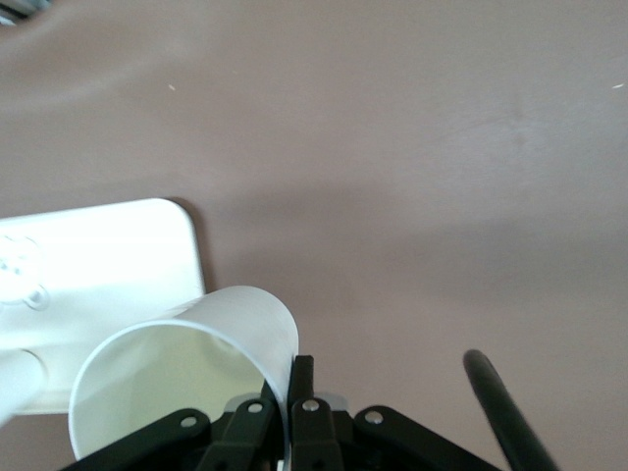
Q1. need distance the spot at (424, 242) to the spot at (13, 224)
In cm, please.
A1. Approx. 43.2 centimetres

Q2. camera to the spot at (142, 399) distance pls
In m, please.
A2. Approx. 0.168 metres

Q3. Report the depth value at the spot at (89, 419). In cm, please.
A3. Approx. 14.0 centimetres

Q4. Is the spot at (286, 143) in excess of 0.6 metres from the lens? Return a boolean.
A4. False

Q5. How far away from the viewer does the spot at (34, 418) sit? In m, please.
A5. Approx. 0.446 metres

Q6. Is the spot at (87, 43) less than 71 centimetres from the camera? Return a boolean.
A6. True

